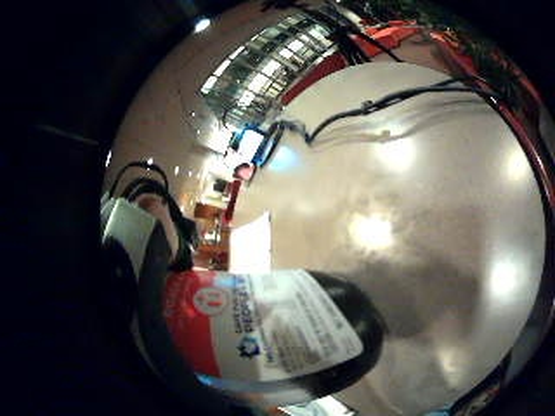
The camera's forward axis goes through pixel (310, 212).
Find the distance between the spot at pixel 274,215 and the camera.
Roughly 224 millimeters from the viewpoint.
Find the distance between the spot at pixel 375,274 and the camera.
Roughly 82 millimeters from the viewpoint.
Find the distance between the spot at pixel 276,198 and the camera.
Roughly 238 millimeters from the viewpoint.
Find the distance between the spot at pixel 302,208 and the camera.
Roughly 168 millimeters from the viewpoint.
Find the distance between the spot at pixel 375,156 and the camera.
Roughly 108 millimeters from the viewpoint.
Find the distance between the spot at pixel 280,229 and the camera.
Roughly 197 millimeters from the viewpoint.
